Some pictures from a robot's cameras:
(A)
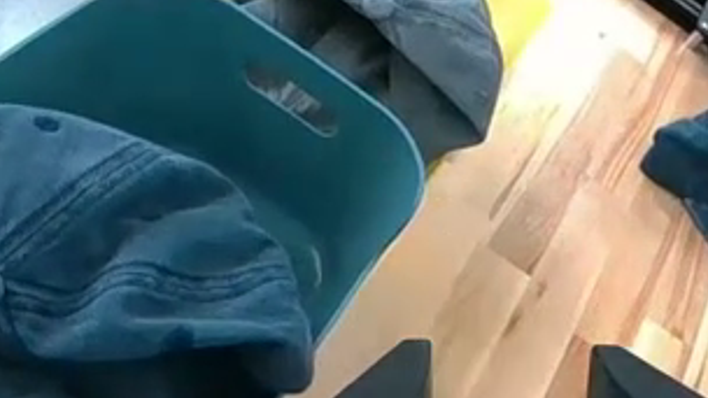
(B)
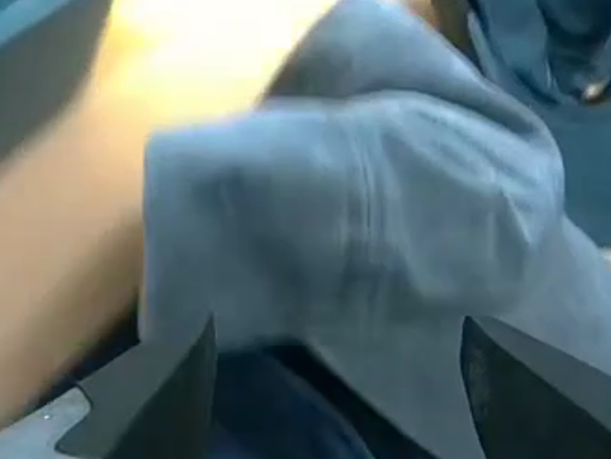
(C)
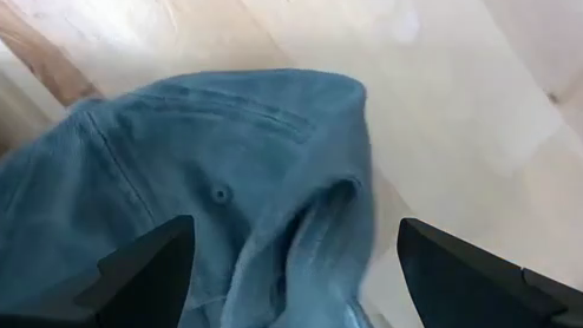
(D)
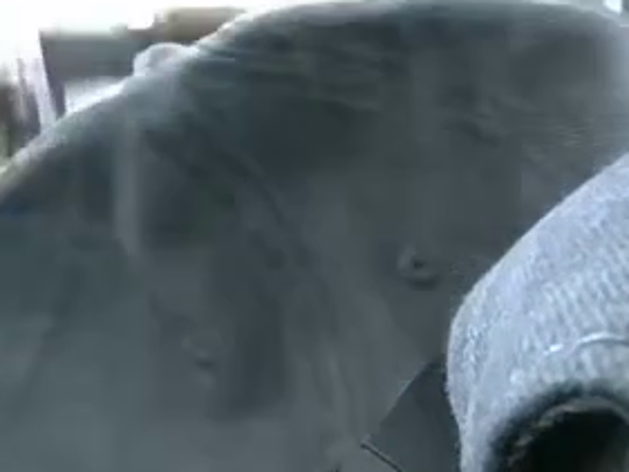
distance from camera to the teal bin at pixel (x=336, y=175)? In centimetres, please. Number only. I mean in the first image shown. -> 43.7
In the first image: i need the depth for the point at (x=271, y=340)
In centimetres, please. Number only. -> 31.2
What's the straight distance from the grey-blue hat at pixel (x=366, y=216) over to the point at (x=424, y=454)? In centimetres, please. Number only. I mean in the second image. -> 8.4
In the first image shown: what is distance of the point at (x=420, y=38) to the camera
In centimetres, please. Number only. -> 42.6
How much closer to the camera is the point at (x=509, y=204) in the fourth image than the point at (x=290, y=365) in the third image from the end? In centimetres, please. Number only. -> 2.3
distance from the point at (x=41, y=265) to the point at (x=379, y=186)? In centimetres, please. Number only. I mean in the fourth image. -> 7.6
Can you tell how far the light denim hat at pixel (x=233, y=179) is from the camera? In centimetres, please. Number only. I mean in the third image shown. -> 16.7
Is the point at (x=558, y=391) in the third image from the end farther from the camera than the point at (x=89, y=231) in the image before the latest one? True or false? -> False
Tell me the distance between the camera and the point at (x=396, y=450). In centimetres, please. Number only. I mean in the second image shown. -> 18.0
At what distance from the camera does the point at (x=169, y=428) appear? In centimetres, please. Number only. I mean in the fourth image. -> 16.2
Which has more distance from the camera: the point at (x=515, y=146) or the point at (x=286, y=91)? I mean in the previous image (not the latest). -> point at (x=515, y=146)
